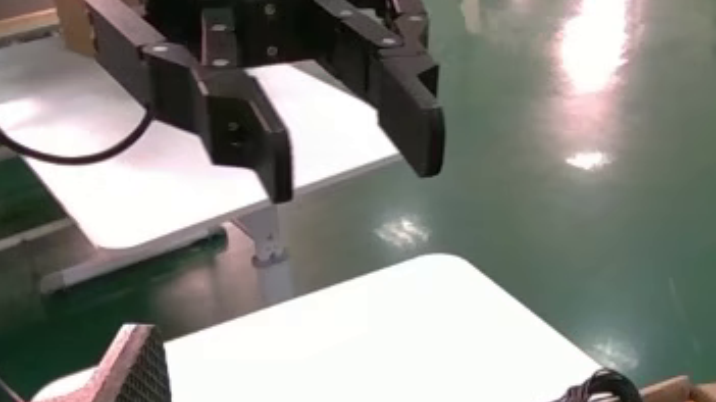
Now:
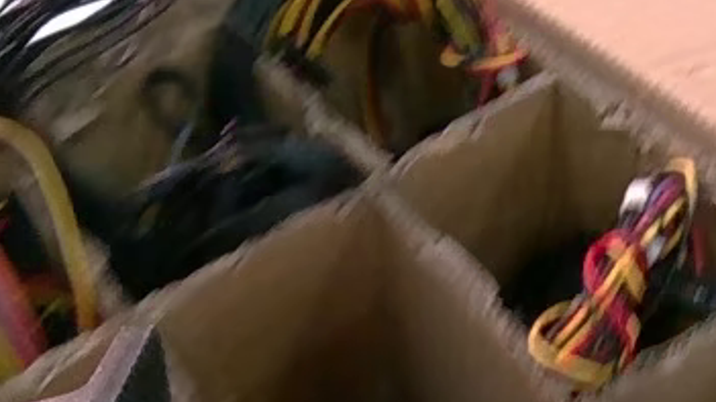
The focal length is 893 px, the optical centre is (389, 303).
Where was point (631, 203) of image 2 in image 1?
out of view
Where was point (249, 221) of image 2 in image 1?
out of view
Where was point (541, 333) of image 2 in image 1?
out of view
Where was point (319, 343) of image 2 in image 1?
out of view
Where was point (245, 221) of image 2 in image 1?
out of view
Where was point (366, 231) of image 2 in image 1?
out of view
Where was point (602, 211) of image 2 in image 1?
out of view
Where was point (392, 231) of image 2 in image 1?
out of view
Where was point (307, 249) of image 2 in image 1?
out of view
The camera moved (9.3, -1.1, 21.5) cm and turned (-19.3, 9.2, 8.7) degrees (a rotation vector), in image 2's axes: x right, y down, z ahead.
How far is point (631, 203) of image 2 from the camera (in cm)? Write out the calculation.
In image 1: out of view, so can't triangulate
Depth by eye: about 23.5 cm
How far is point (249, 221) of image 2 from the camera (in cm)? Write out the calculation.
In image 1: out of view, so can't triangulate
Depth by eye: about 26.1 cm
